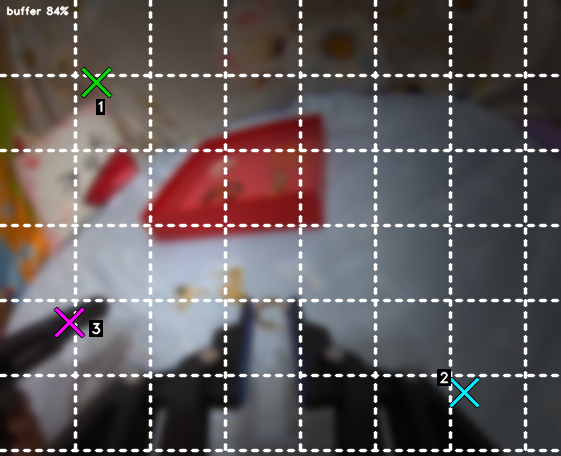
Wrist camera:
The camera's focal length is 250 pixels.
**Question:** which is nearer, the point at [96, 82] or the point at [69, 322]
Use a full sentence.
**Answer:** From the camera's viewpoint, the closer of the point at [96, 82] and the point at [69, 322] is the point at [69, 322].

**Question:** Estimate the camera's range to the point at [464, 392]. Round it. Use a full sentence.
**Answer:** In this image, the depth of the point at [464, 392] is roughly 0.10 metres.

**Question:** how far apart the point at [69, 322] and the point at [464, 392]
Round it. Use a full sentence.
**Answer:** From the point at [69, 322] to the point at [464, 392] it is 0.28 metres.

